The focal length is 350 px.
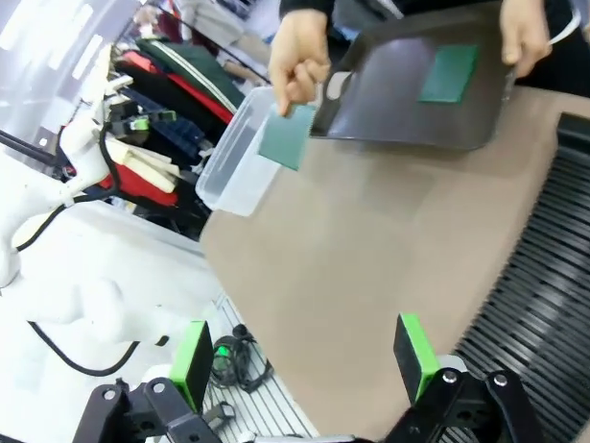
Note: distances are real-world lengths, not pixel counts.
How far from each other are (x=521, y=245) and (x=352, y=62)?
0.514 meters

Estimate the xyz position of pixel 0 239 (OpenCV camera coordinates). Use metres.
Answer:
(-0.717, 0.041, 0.627)

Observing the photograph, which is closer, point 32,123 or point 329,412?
point 329,412

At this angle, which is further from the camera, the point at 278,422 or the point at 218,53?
the point at 218,53

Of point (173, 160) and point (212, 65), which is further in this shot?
point (173, 160)

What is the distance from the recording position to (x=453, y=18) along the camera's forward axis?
0.468 m

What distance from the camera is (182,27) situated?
107.41 inches

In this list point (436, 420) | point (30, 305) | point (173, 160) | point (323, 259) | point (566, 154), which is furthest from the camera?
point (173, 160)

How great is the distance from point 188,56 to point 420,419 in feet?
6.272

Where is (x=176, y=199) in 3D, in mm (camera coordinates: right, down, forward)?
(-759, -142, 2133)

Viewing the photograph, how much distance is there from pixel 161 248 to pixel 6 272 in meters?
1.471

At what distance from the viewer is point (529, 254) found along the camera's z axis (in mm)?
316

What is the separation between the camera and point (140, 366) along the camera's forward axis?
1.404 m

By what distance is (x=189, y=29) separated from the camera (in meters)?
2.708

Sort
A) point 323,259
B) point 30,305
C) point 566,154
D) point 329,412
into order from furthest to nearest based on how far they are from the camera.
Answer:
point 30,305, point 323,259, point 329,412, point 566,154

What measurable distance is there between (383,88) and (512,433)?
58.4 centimetres

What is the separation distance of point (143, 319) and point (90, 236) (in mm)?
1139

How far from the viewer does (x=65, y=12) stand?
301.5 cm

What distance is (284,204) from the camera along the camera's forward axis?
2.482 ft

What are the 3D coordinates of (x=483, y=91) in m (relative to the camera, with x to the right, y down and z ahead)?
(0.250, -0.173, 0.392)

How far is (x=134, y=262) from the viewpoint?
187.8 cm

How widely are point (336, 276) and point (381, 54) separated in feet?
1.411

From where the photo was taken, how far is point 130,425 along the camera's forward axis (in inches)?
3.59
